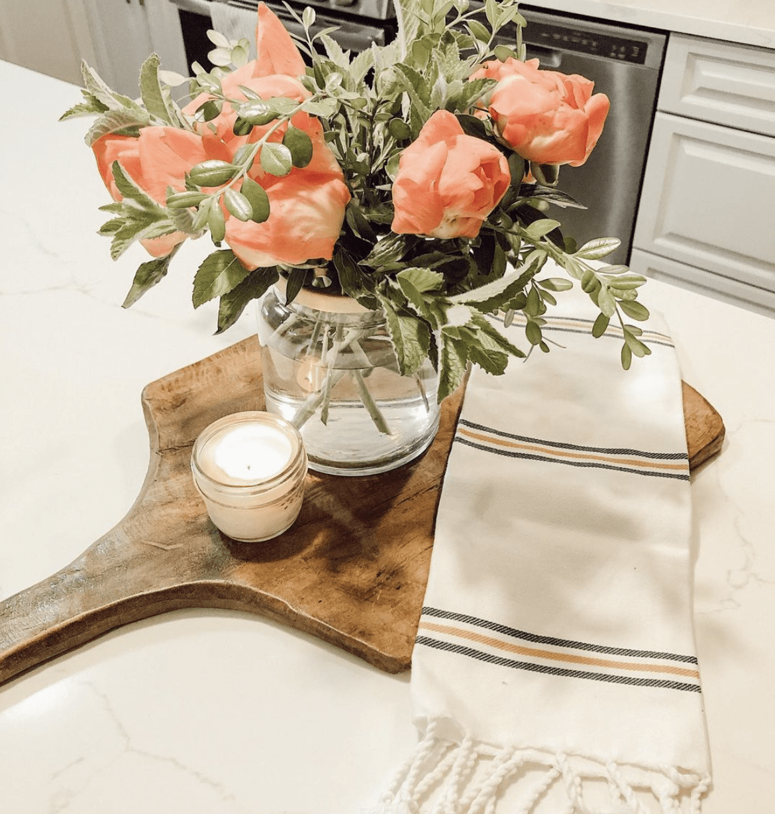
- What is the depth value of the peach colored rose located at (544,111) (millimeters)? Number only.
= 807
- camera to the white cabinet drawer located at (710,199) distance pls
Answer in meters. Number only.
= 2.032
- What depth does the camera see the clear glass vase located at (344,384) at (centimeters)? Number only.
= 96.0
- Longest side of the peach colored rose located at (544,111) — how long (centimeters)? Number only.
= 9.8
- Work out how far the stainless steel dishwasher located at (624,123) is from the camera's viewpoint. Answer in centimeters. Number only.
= 205.8
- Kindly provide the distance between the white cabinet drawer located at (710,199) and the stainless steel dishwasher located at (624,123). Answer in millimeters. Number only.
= 202
